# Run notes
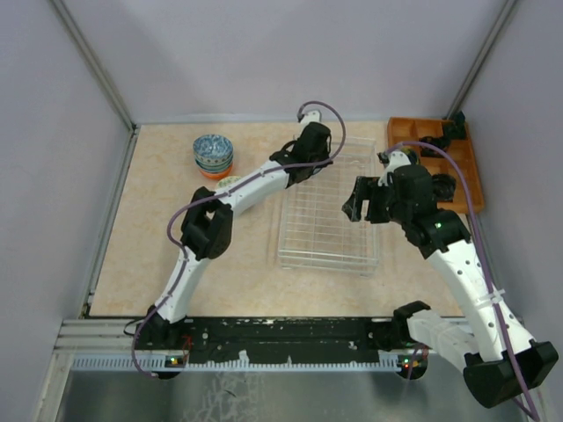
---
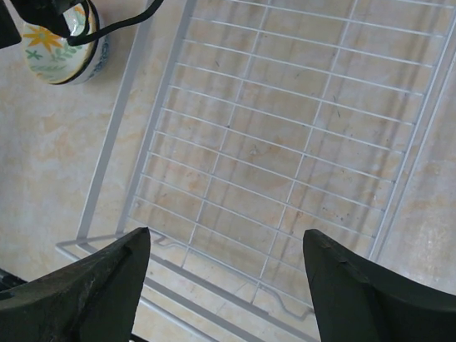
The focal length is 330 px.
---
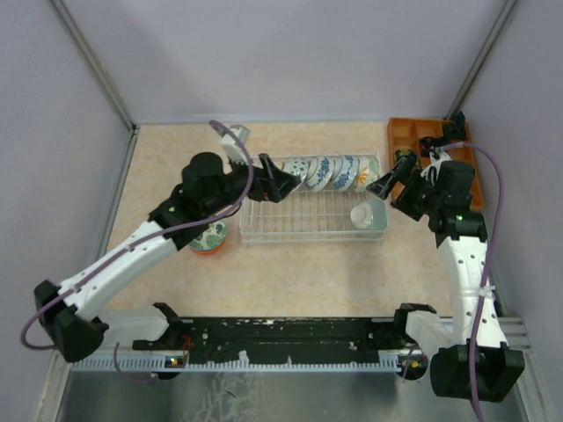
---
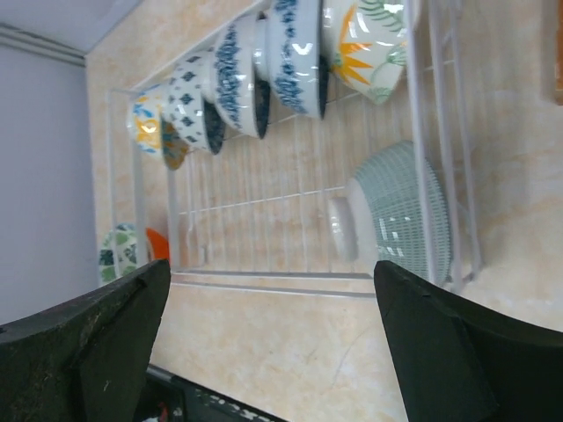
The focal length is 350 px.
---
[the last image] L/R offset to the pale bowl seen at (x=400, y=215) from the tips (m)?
0.076 meters right
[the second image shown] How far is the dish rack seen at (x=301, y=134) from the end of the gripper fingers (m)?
0.237 meters
